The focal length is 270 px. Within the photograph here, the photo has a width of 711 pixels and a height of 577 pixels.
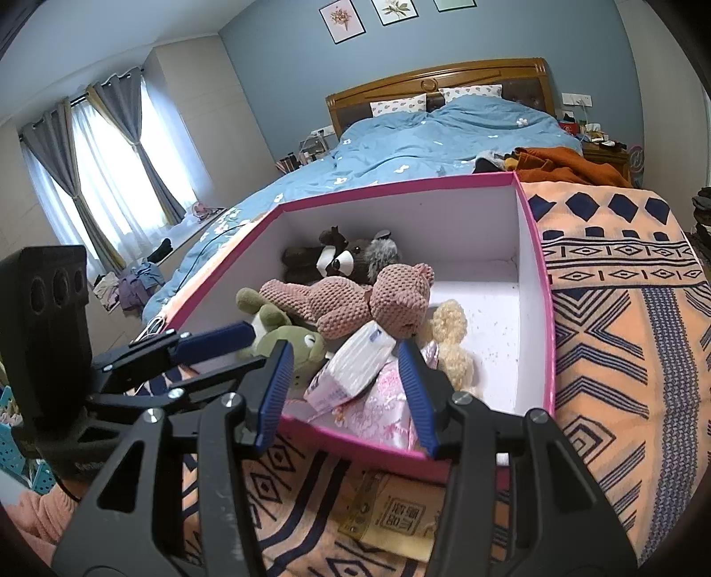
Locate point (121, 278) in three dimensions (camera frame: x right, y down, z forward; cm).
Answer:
(-178.2, 0.9, 163.9)

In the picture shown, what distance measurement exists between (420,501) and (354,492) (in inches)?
2.27

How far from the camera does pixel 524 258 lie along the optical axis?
195 mm

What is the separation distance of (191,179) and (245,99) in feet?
3.472

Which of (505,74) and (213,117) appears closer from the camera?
(505,74)

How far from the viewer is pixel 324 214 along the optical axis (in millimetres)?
331

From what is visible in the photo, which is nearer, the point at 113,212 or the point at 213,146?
the point at 113,212

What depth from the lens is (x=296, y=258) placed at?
1.161 ft

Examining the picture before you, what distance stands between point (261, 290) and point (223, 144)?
102.82 inches

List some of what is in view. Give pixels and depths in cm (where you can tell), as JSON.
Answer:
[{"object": "pink knitted bear", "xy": [377, 302], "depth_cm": 22.6}, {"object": "raccoon plush", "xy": [342, 257], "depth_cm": 29.1}, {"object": "pink box", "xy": [535, 250], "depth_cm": 13.7}, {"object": "flowered tissue pack", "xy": [355, 363], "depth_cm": 16.2}, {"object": "green frog plush", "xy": [296, 337]}, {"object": "cream curly plush", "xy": [449, 333], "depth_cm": 18.2}]

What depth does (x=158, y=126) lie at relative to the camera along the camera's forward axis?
1.869 m

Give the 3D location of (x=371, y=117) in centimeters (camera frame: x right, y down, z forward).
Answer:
(20.7, -125.1, 186.3)

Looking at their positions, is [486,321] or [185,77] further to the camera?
[185,77]

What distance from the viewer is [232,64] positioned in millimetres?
2084

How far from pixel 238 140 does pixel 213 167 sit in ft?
1.387

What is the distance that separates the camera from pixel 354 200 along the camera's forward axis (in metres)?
0.301

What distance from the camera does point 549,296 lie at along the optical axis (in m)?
0.104

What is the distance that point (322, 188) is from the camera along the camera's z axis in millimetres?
1094
